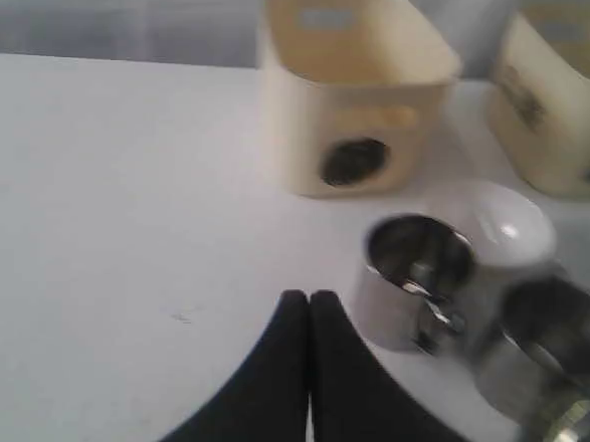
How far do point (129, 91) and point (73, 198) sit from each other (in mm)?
232

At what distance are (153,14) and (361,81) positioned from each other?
0.34 m

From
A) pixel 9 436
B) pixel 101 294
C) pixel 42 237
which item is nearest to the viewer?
pixel 9 436

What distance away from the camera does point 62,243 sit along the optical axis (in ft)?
1.48

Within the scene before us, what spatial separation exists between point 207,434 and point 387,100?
15.80 inches

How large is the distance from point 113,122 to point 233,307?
330mm

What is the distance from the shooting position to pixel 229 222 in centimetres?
48.4

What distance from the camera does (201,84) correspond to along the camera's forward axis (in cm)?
70.5

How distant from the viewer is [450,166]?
0.58 metres

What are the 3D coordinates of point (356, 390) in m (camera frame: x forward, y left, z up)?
(0.077, -0.009, -0.026)

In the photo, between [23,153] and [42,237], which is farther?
[23,153]

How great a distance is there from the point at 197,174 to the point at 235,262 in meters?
0.14

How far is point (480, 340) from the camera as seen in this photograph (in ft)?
1.23

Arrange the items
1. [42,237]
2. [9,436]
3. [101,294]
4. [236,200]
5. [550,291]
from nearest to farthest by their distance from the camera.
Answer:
[9,436]
[550,291]
[101,294]
[42,237]
[236,200]

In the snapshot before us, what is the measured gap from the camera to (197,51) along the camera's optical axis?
2.558ft

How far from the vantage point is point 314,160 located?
47.2cm

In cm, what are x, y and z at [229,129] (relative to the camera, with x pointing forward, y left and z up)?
(61.5, 8.2, 11.5)

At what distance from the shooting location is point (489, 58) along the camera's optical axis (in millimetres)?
774

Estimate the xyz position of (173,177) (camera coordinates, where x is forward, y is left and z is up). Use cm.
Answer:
(53.4, 13.1, 4.7)

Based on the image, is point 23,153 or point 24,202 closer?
point 24,202

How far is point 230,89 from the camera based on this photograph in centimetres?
69.6

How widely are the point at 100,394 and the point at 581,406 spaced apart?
305 millimetres

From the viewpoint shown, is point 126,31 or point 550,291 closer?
point 550,291
